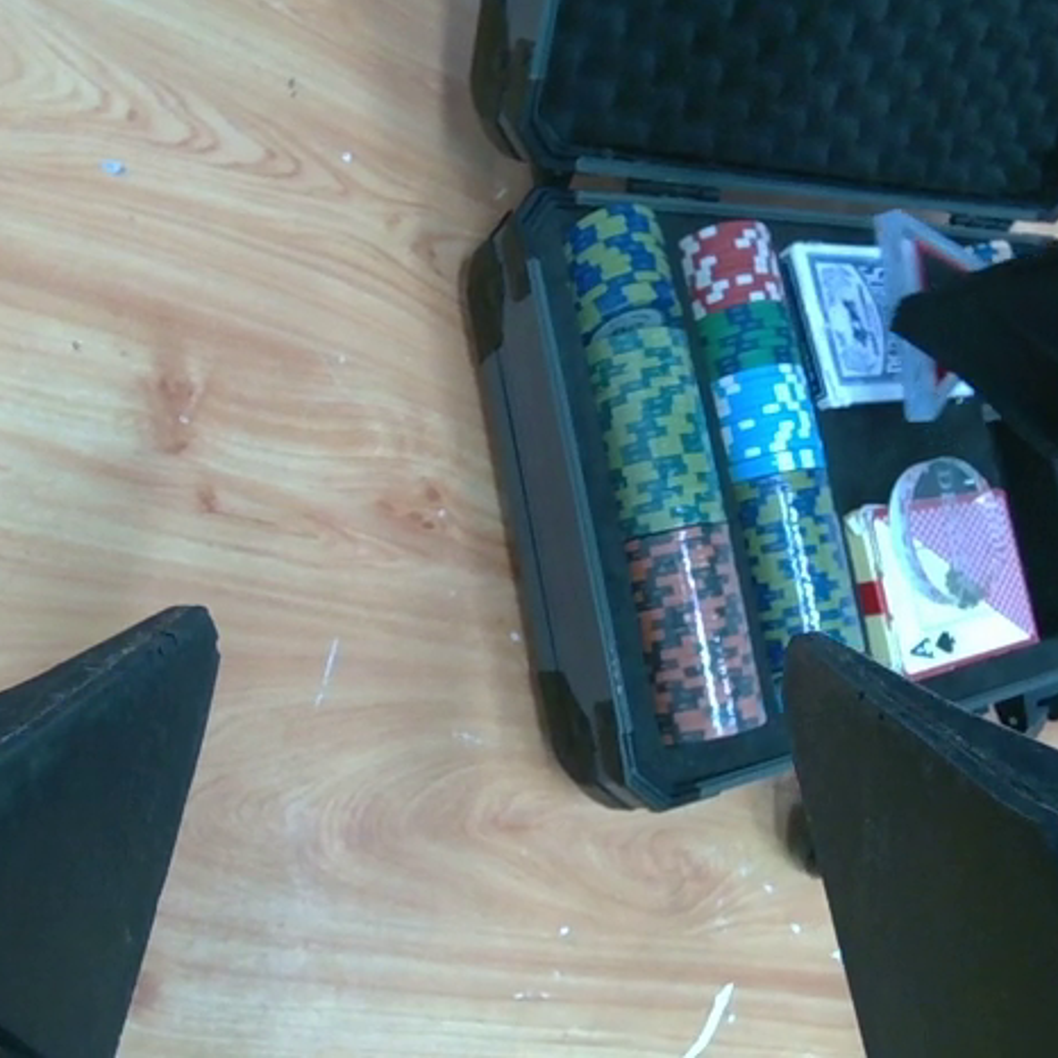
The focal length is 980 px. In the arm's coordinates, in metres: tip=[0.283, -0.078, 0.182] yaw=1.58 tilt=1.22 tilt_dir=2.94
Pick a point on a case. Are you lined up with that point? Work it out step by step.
Case: at (800, 87)
Where the gripper would land, going straight down: (222, 724)
Gap right in the image ≈ 0.185 m
Gap up in the image ≈ 0.256 m
Image right, in the arm's axes = (cos(yaw), sin(yaw)) = (cos(1.58), sin(1.58)) = (-0.009, 1.000)
Image up, in the arm's axes = (-sin(yaw), cos(yaw)) = (-1.000, -0.009)
Move = gap right · image right + gap up · image up = 0.185 · (-0.009, 1.000) + 0.256 · (-1.000, -0.009) = (-0.258, 0.183) m
Goal = tip + move = (0.283, -0.078) + (-0.258, 0.183) = (0.025, 0.105) m
Distance to move = √((-0.258)² + 0.183²) = 0.316 m
Lined up (within 0.02 m)? 0.316 ≥ 0.02, so no
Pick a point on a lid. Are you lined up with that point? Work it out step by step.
Lid: at (913, 87)
Where the gripper would land, going straight down: (222, 724)
Gap right in the image ≈ 0.249 m
Gap up in the image ≈ 0.280 m
Image right, in the arm's axes = (cos(yaw), sin(yaw)) = (cos(1.58), sin(1.58)) = (-0.009, 1.000)
Image up, in the arm's axes = (-sin(yaw), cos(yaw)) = (-1.000, -0.009)
Move = gap right · image right + gap up · image up = 0.249 · (-0.009, 1.000) + 0.280 · (-1.000, -0.009) = (-0.282, 0.246) m
Goal = tip + move = (0.283, -0.078) + (-0.282, 0.246) = (0.001, 0.168) m
Distance to move = √((-0.282)² + 0.246²) = 0.374 m
Lined up (within 0.02 m)? 0.374 ≥ 0.02, so no
